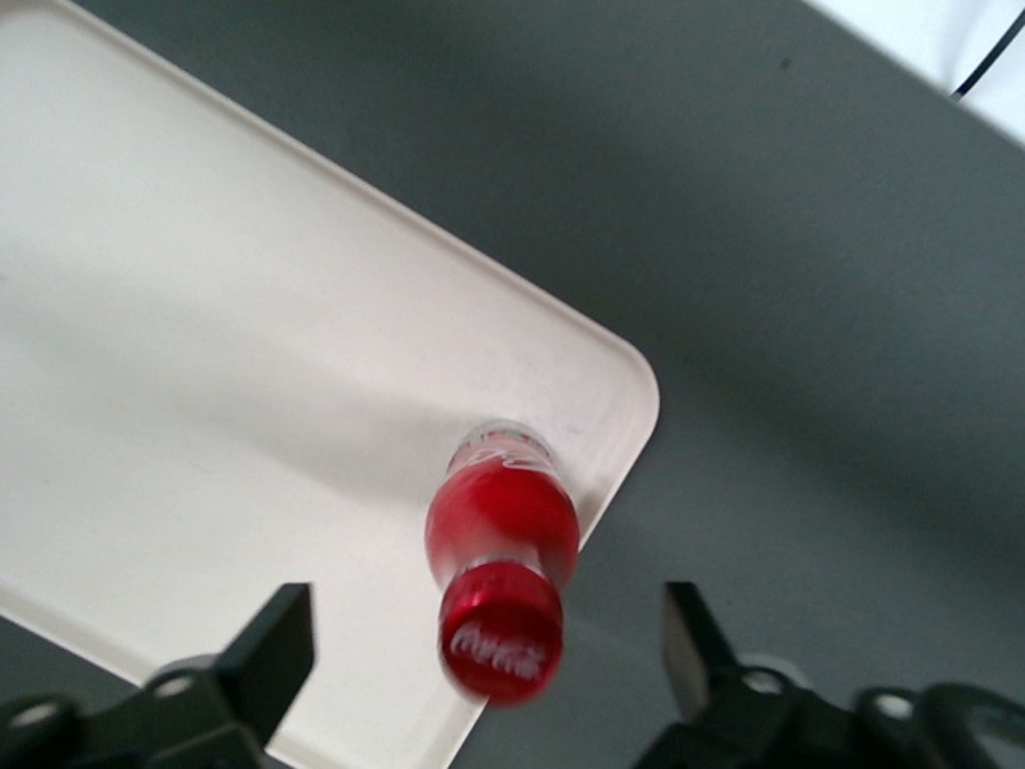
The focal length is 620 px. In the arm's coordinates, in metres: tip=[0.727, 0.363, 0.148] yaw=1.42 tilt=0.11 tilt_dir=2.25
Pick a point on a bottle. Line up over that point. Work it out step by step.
Bottle: at (503, 532)
Going straight down, the gripper lands at: (481, 597)
Offset right in the picture ≈ 0.007 m
Offset up in the picture ≈ 0.007 m
Picture right, in the arm's axes = (cos(yaw), sin(yaw)) = (cos(1.42), sin(1.42)) = (0.150, 0.989)
Picture up, in the arm's axes = (-sin(yaw), cos(yaw)) = (-0.989, 0.150)
Move = offset right × picture right + offset up × picture up = 0.007 × (0.150, 0.989) + 0.007 × (-0.989, 0.150) = (-0.006, 0.008) m
Target = tip + move = (0.727, 0.363) + (-0.006, 0.008) = (0.721, 0.371) m
Distance to move = √((-0.006)² + 0.008²) = 0.010 m
Already lined up (within 0.02 m)? 0.010 < 0.02, so yes
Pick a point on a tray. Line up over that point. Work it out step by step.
Tray: at (250, 353)
Going straight down, the gripper lands at: (481, 597)
Offset right in the picture ≈ -0.111 m
Offset up in the picture ≈ 0.064 m
Picture right, in the arm's axes = (cos(yaw), sin(yaw)) = (cos(1.42), sin(1.42)) = (0.150, 0.989)
Picture up, in the arm's axes = (-sin(yaw), cos(yaw)) = (-0.989, 0.150)
Move = offset right × picture right + offset up × picture up = -0.111 × (0.150, 0.989) + 0.064 × (-0.989, 0.150) = (-0.080, -0.100) m
Target = tip + move = (0.727, 0.363) + (-0.080, -0.100) = (0.647, 0.263) m
Distance to move = √((-0.080)² + (-0.100)²) = 0.128 m
Already lined up (within 0.02 m)? 0.128 ≥ 0.02, so no
